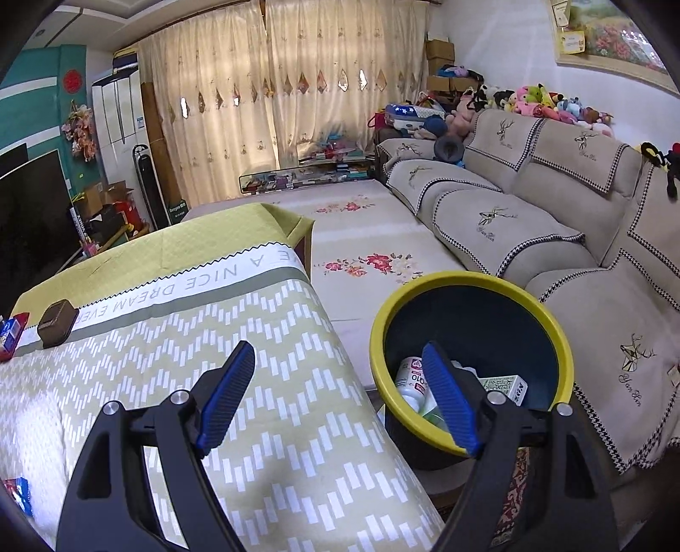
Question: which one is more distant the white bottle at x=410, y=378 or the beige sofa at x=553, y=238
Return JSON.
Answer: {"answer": "beige sofa"}

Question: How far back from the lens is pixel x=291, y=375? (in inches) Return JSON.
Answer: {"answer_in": 6.6}

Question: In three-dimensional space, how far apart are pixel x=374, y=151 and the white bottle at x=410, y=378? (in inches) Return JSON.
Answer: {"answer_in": 96.9}

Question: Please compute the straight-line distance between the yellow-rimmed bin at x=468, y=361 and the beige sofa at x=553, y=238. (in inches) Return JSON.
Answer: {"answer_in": 30.2}

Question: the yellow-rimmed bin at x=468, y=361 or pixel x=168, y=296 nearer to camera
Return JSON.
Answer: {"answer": "pixel x=168, y=296"}

